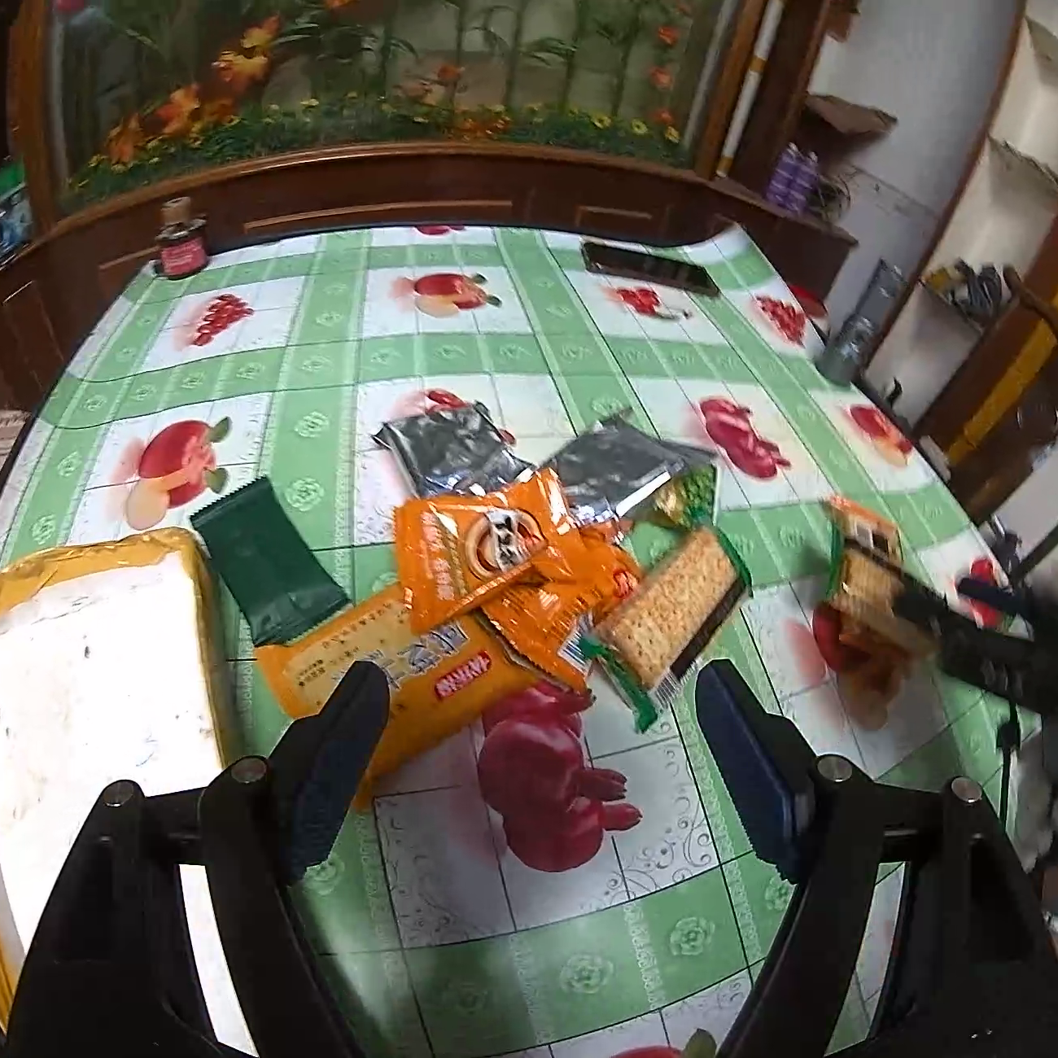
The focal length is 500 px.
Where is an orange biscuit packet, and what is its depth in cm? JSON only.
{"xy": [464, 548], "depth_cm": 22.3}
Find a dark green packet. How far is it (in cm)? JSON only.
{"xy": [260, 556], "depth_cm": 22.8}
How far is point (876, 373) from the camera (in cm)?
122.7
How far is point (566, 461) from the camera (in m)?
0.27
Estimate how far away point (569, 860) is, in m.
0.18
